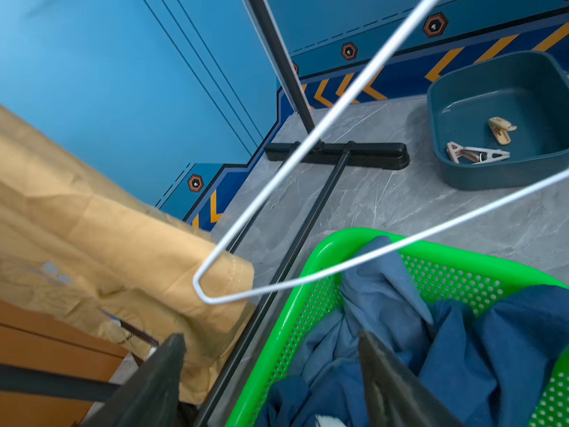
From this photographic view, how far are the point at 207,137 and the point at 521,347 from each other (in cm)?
65.9

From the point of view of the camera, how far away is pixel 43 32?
1.229 feet

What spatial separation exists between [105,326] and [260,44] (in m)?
0.780

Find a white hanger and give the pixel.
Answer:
(211, 302)

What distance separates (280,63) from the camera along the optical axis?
0.448 meters

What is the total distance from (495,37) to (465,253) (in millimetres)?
498

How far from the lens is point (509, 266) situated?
0.238 metres

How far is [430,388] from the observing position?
0.214 metres

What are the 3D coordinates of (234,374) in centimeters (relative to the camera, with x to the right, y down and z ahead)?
(-8.4, 25.1, 39.9)

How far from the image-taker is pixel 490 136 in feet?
1.421

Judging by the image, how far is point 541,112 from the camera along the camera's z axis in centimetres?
40.7

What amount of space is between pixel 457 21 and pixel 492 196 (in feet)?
1.213

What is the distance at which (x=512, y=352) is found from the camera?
0.711 feet

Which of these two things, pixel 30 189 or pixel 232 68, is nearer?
pixel 30 189

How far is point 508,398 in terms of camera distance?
0.206 meters

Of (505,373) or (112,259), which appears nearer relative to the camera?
(112,259)

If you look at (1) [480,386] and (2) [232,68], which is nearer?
(1) [480,386]

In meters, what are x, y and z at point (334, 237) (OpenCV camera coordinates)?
(0.070, 0.032, 0.346)
